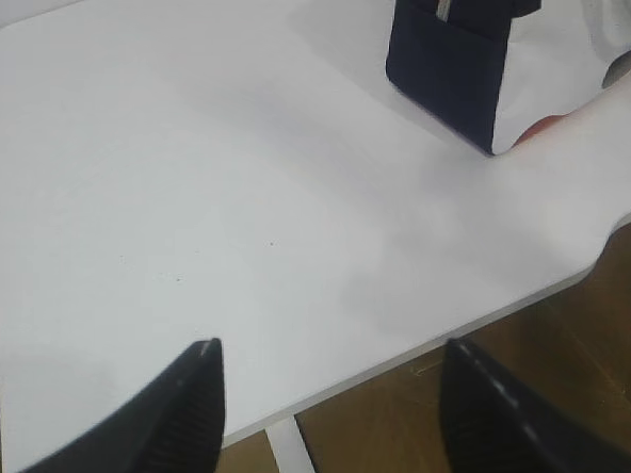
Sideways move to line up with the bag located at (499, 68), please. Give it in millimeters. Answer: About 119 mm right.
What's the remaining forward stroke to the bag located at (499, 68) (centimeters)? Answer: Something like 29 cm.
